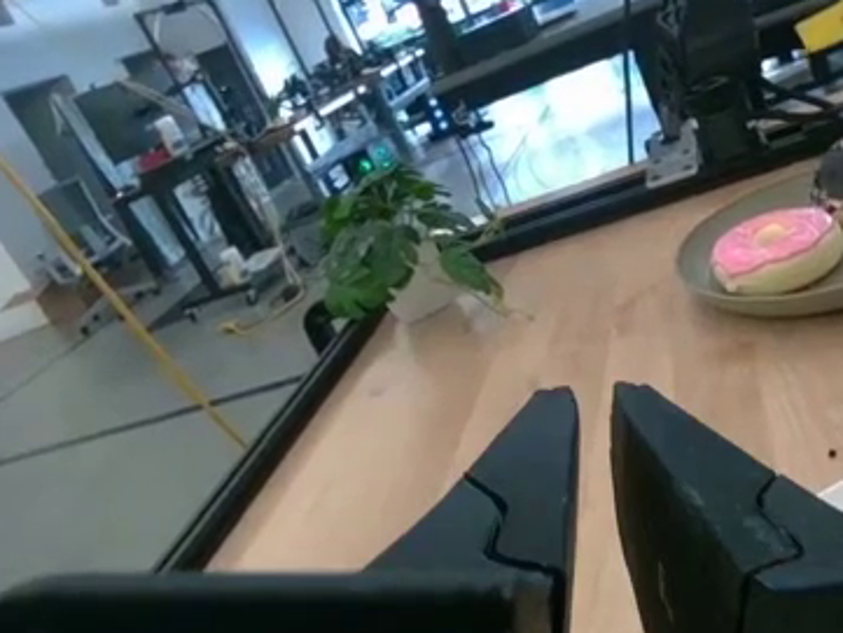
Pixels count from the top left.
To get the leafy plant at (393, 216) sliding toward the pink donut at (781, 248), which side of it do I hit, right or left, camera view?
left

Which edge of the photo, right or left, is the pink donut at (781, 248) nearer to?
right

